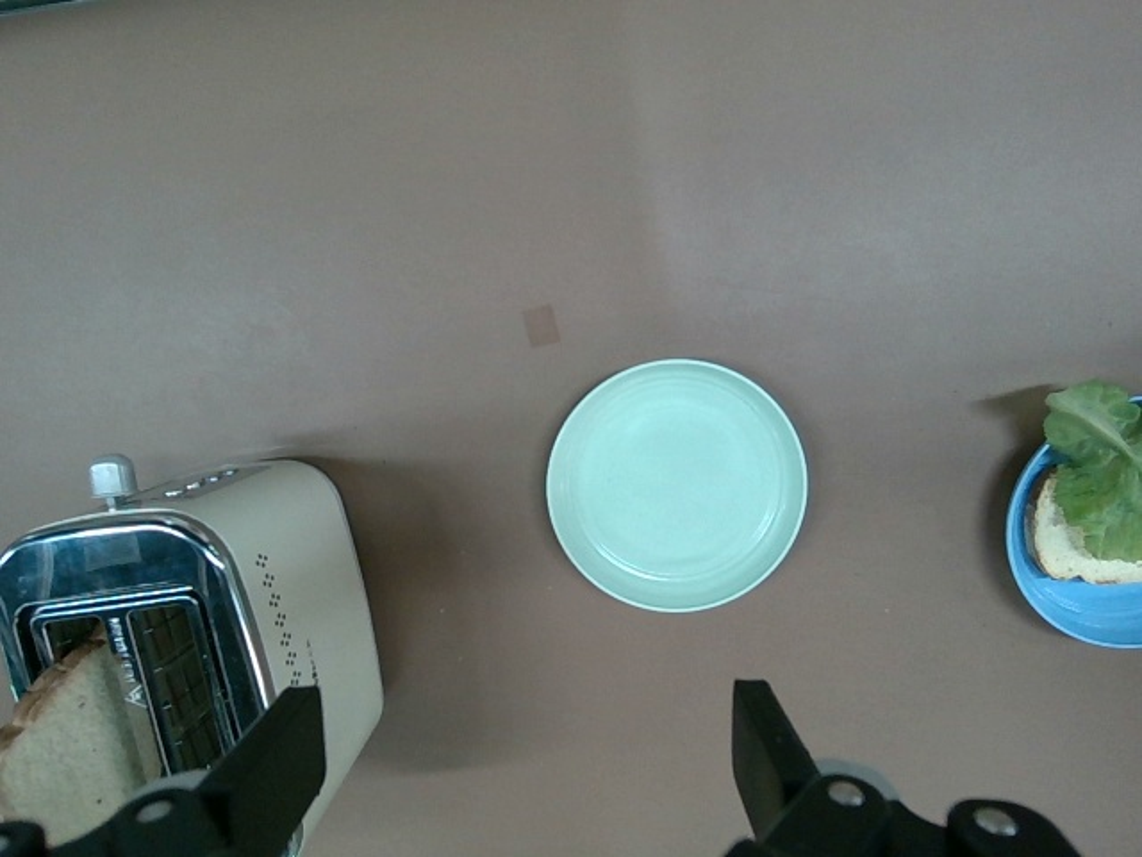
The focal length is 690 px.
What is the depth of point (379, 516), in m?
0.571
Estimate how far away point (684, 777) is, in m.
0.596
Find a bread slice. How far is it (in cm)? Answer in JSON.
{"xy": [1060, 552], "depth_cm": 53.1}
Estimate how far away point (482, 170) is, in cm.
52.3
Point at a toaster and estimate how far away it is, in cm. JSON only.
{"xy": [220, 584], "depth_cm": 39.3}
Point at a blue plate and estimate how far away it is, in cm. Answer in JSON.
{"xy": [1100, 615], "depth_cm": 54.3}
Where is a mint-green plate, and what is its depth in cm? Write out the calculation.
Position in the image: (675, 472)
Edge pixels: (586, 576), (767, 395)
Apparent size = sqrt((767 - 586)**2 + (576 - 395)**2) = 256 px
Real size ~ 19.8 cm
Distance from the camera = focal length * real size / apparent size = 690 * 19.8 / 256 = 53.4 cm
